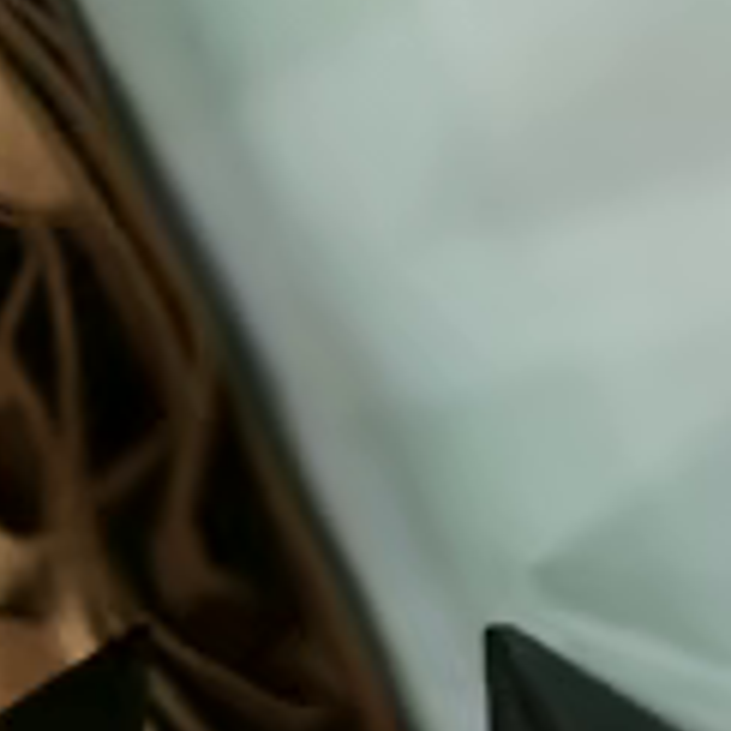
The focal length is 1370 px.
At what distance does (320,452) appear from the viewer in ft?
0.670

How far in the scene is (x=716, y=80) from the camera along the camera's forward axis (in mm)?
136

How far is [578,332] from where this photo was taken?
0.160 meters

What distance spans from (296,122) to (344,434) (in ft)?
0.150

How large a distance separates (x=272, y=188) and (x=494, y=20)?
0.048 metres

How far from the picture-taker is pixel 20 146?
0.199 meters

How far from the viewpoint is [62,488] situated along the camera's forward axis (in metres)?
0.197

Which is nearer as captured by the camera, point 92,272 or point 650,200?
point 650,200

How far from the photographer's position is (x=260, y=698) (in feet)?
0.659

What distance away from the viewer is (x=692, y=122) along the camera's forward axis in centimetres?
14.0

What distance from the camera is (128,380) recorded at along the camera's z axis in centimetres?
20.0

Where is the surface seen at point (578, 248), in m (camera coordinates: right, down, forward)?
(0.024, -0.013, 0.156)

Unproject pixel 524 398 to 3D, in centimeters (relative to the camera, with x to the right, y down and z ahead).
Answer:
(2.0, 0.4, 17.1)

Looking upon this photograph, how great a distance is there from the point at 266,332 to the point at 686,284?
7.4 cm

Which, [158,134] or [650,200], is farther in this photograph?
[158,134]

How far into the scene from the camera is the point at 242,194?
0.195 meters

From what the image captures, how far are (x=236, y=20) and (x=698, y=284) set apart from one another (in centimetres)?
7.4

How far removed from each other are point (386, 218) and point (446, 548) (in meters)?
0.048

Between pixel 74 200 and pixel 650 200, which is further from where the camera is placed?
pixel 74 200

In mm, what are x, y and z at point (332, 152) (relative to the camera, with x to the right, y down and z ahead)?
(-4, -28, 179)
